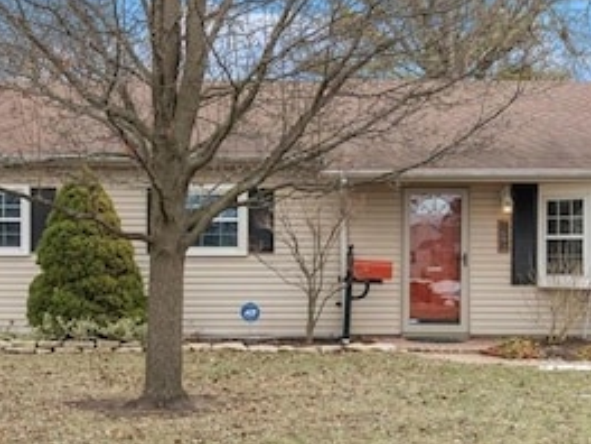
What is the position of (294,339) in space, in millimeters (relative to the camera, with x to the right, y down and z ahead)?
(-13, 1542, 13332)

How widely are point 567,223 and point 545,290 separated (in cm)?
92

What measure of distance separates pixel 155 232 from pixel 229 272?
570 centimetres

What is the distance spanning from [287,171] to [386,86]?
103 centimetres

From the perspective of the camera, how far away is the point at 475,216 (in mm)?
13500

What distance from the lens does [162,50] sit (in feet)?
23.0

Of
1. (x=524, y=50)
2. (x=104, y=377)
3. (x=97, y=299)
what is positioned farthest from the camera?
(x=97, y=299)

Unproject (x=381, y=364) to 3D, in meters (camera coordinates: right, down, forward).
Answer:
(0.92, 1.51, 10.79)

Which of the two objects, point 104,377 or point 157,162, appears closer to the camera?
point 157,162

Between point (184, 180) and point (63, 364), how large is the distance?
3.96 m

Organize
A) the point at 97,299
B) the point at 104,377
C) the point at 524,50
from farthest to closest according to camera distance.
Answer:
the point at 97,299 → the point at 104,377 → the point at 524,50

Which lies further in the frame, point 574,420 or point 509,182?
point 509,182

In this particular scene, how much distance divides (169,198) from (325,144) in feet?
4.07

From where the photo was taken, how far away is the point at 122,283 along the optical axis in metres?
12.6

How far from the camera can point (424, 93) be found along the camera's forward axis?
281 inches

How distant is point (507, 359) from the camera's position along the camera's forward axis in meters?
11.5

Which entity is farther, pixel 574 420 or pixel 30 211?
pixel 30 211

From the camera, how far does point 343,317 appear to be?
13.3 m

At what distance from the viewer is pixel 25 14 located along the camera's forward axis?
664 cm

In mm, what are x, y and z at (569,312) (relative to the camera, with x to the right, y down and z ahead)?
(3550, 1176, 13110)

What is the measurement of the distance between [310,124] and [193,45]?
1.07 m

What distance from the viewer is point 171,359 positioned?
788 centimetres

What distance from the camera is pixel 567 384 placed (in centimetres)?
958
